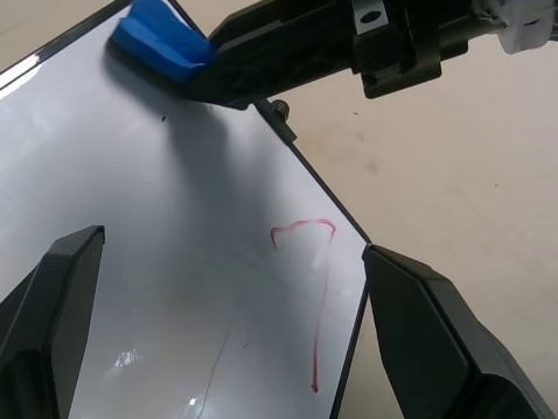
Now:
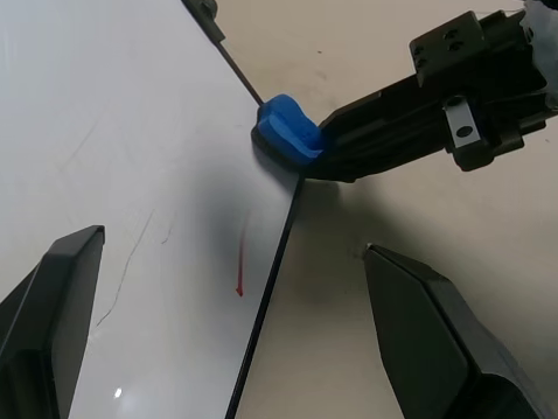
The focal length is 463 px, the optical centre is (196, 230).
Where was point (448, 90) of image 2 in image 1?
moved
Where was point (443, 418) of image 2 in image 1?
on the gripper
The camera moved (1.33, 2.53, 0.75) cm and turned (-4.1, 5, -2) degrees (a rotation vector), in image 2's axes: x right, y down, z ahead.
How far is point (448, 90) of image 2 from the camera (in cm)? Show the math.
In image 1: it moved, so can't triangulate
Depth ≈ 21.2 cm
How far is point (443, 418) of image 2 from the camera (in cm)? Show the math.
In image 1: it moves with the camera, so can't triangulate
Depth ≈ 8.5 cm
